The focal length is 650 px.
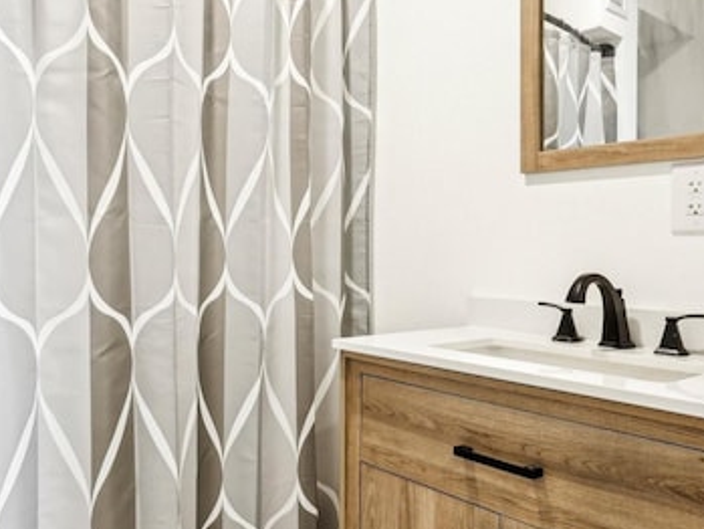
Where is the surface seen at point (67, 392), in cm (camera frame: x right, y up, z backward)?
(-56, -25, -123)

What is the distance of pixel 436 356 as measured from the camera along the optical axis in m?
1.21

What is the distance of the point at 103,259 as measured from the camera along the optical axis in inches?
50.5

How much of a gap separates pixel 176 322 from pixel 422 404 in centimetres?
55

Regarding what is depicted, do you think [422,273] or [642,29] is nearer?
[642,29]

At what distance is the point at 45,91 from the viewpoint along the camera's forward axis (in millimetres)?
1209

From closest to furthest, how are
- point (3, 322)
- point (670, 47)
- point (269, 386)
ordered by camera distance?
point (3, 322) → point (670, 47) → point (269, 386)

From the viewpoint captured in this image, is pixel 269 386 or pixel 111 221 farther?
pixel 269 386

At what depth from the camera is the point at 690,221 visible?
53.0 inches

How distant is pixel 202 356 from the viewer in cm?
154

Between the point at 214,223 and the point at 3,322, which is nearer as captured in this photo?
the point at 3,322

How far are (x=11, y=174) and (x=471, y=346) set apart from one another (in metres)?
1.01

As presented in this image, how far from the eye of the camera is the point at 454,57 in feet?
5.66

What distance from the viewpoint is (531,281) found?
5.21ft

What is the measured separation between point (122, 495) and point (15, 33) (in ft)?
3.12

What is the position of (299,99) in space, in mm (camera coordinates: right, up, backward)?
(-143, 432, -1703)

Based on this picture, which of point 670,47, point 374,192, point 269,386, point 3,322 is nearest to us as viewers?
point 3,322

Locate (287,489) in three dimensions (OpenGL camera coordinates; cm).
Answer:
(-17, -57, -164)

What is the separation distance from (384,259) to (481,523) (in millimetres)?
896

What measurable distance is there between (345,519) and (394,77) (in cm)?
118

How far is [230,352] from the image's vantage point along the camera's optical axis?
5.13ft

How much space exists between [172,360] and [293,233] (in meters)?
0.48

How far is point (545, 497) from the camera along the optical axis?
109cm
